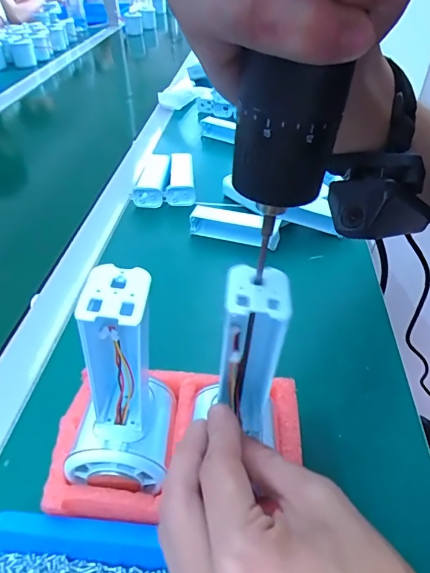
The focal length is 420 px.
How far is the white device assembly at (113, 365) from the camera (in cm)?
20.9
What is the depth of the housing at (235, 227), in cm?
47.5
